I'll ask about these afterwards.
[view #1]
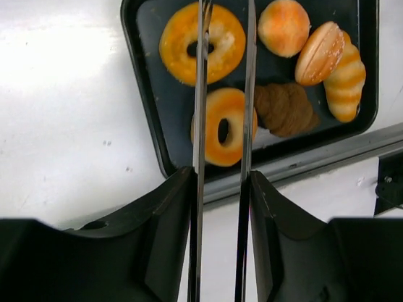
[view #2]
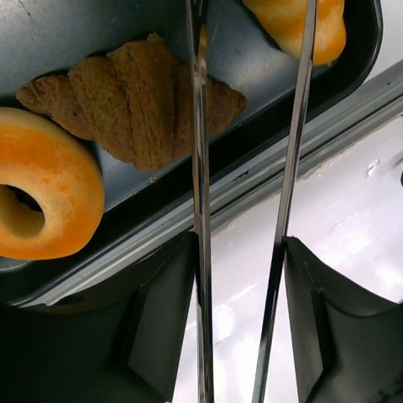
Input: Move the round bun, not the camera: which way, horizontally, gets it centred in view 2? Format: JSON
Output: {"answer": "right"}
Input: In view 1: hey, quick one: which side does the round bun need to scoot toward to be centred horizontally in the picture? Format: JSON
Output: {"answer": "left"}
